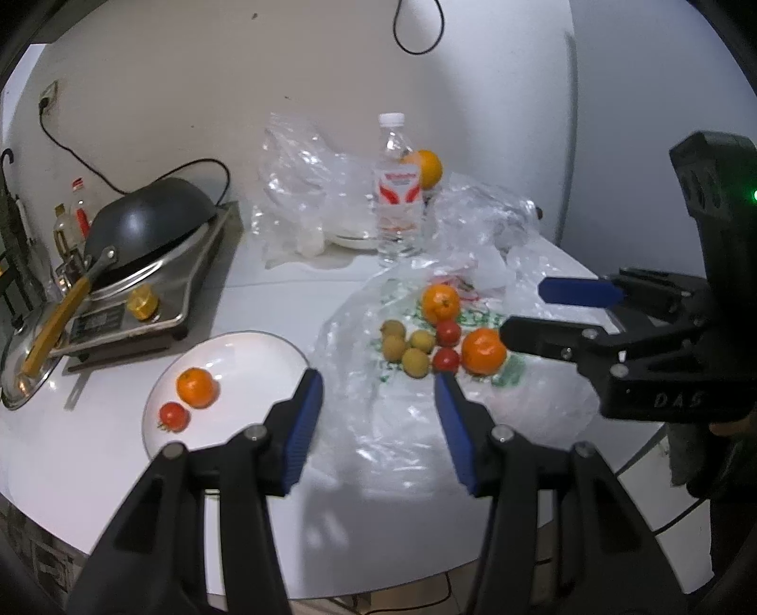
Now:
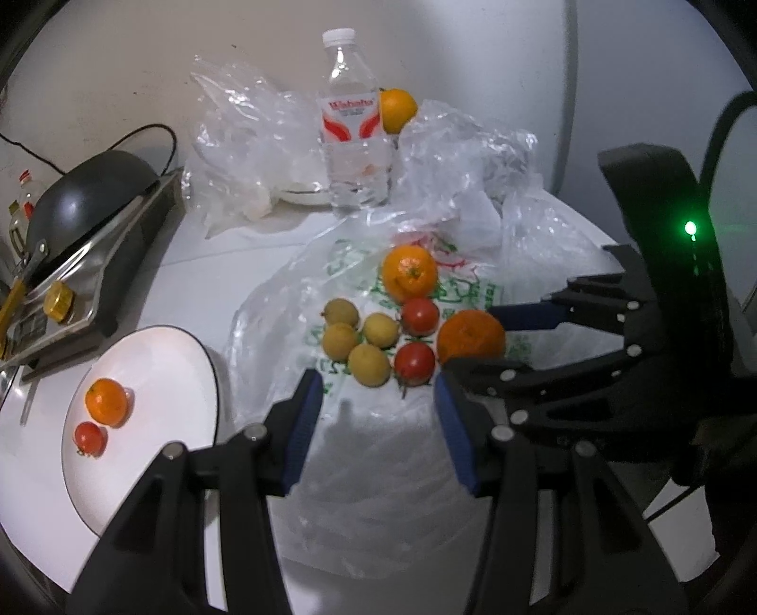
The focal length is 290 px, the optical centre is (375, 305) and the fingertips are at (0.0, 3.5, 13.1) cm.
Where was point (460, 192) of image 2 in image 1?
[477, 246]
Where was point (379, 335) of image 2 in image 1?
[421, 343]
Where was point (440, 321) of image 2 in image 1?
[462, 337]
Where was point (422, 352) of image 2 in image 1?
[452, 354]
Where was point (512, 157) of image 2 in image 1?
[515, 220]
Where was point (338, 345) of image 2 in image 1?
[395, 349]
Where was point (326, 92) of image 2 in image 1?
[382, 165]
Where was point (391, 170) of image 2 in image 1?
[425, 225]
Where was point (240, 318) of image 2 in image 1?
[332, 326]
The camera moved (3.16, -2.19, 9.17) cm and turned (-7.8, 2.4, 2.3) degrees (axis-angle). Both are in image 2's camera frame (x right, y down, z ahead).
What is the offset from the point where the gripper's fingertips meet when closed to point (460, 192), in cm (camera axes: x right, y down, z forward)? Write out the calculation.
Same point in image 1: (477, 246)
Lens distortion: too large to triangulate
Depth ~ 22.3 cm
Right of the camera ~ 7.1 cm
Down from the camera ~ -9.5 cm
Offset = (right, down, depth) - fingertips = (7.1, -9.5, 22.3) - (0.0, 3.5, 13.1) = (7.1, -13.0, 9.2) cm
Would closing now pinch that exact spot? no
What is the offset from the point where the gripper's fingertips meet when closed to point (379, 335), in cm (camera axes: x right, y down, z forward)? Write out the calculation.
Same point in image 1: (421, 343)
Lens distortion: small
With the camera's turn undone = (421, 343) rotated by (7.8, -2.4, -2.3) degrees = (409, 302)
Shift in y = 302 - 335 = -33 px
Pixels from centre = 302 - 305 = -3 px
Depth = (focal length * move down - pixels from centre * move ahead) / shift = (290 * (-2.19) - (-3) * 9.17) / (-33) = (-635.1 - (-27.51)) / (-33) = -607.59 / (-33) = 18.4 cm
Right of the camera = (x - centre x) * depth / focal length = (379 - 375) * 18.4 / 290 = 0.3 cm
Down from the camera = (y - centre y) * depth / focal length = (335 - 305) * 18.4 / 290 = 1.9 cm
Offset = (right, down, depth) - fingertips = (0.3, 1.9, 18.4) - (0.0, 3.5, 13.1) = (0.3, -1.6, 5.3) cm
Would closing now pinch that exact spot? no
